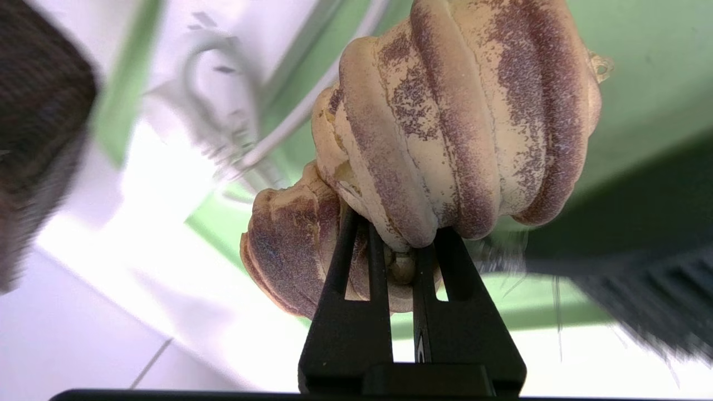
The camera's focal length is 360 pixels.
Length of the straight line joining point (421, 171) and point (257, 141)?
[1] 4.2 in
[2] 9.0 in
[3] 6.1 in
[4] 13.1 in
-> [1]
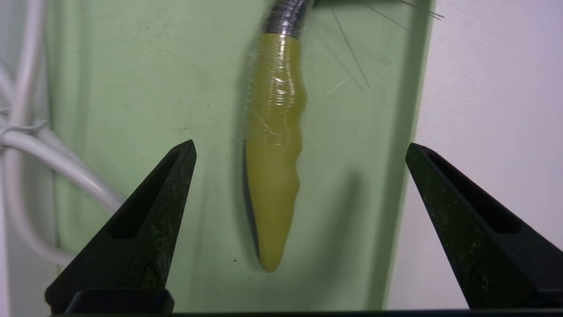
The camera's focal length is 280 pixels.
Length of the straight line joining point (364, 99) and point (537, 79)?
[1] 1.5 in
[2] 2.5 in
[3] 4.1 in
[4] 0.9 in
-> [3]
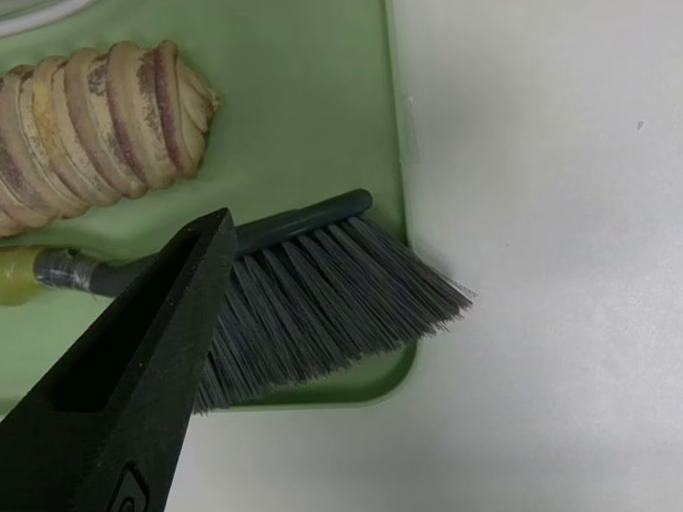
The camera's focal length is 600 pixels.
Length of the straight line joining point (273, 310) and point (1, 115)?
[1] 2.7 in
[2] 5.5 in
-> [2]
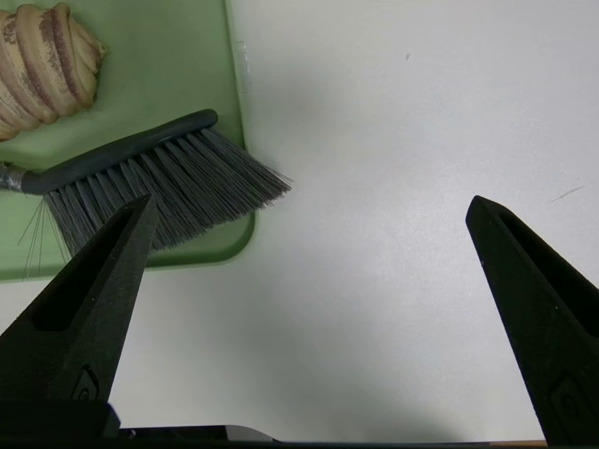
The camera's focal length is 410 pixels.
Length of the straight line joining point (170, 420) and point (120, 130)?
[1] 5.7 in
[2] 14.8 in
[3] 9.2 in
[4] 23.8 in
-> [3]
